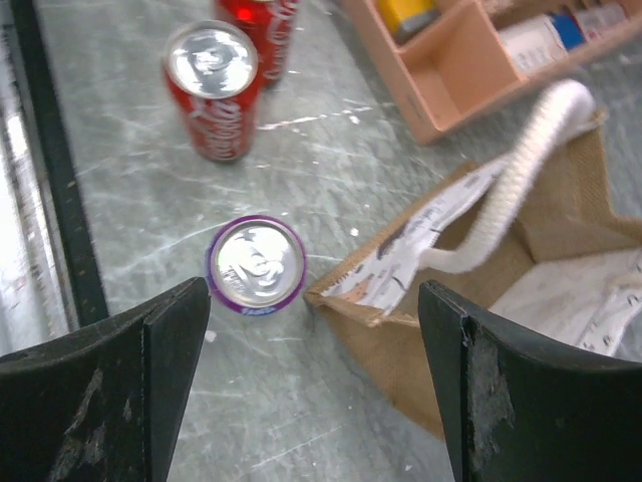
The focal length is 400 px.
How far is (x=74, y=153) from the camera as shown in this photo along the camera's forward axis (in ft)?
1.092

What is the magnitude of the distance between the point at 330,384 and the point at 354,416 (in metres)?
0.037

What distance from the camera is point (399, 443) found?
0.361 meters

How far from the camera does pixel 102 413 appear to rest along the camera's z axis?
7.6cm

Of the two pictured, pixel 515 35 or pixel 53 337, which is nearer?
pixel 53 337

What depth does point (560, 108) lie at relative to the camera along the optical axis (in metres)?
0.147

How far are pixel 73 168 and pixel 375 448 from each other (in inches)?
14.35

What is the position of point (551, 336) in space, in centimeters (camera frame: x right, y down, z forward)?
(16.7, 7.4, 29.3)

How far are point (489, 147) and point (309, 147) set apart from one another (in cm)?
19.4

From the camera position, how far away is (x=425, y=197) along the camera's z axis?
0.393 m

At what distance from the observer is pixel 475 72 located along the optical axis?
36.6 cm

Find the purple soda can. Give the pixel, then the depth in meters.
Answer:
[256,266], 0.247 meters

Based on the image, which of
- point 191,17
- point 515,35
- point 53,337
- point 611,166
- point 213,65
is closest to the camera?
point 213,65

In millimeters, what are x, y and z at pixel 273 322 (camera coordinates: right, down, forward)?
(-49, 75, 350)

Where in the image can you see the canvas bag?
(386,356)

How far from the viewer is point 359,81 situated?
1.299ft

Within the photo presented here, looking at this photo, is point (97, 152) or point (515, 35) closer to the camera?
point (97, 152)

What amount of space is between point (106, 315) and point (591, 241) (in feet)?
1.295

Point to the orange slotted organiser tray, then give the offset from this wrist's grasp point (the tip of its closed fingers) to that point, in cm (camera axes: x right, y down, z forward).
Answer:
(451, 80), offset (12.9, -17.7, 25.0)

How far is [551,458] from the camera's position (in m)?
0.070
